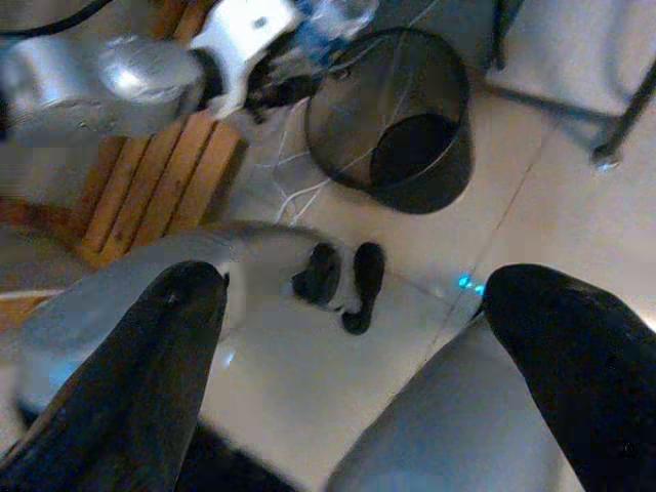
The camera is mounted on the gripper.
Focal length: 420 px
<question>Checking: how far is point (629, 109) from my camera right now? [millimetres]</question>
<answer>Around 533 mm.</answer>
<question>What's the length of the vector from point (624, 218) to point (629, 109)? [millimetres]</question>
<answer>Around 173 mm.</answer>
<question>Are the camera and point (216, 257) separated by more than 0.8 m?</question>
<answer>No.</answer>
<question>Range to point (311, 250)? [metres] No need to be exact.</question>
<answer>Around 0.48 m.</answer>
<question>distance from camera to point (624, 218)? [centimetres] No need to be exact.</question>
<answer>Around 62 cm.</answer>
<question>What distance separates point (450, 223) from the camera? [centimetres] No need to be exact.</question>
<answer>Around 74 cm.</answer>
